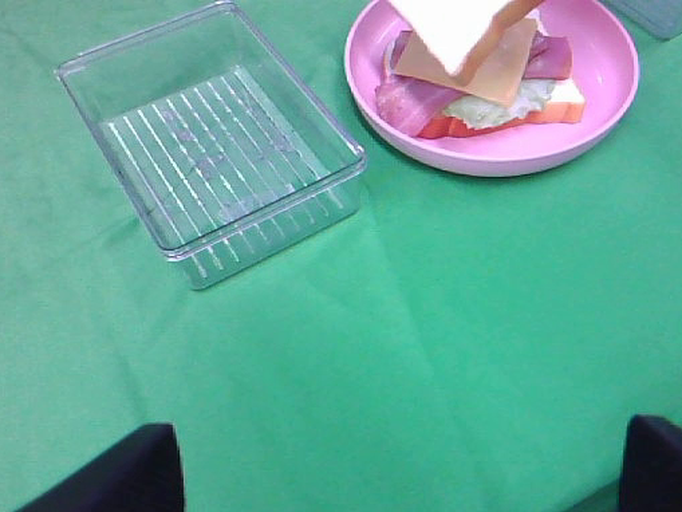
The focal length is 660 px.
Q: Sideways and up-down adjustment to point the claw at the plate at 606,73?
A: Right by 15.9 centimetres / up by 4.9 centimetres
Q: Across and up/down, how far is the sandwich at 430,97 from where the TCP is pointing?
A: Right by 2.7 centimetres / up by 3.6 centimetres
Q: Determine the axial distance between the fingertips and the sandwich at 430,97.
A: 37.2 centimetres
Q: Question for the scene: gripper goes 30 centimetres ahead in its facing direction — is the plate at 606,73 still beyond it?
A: Yes
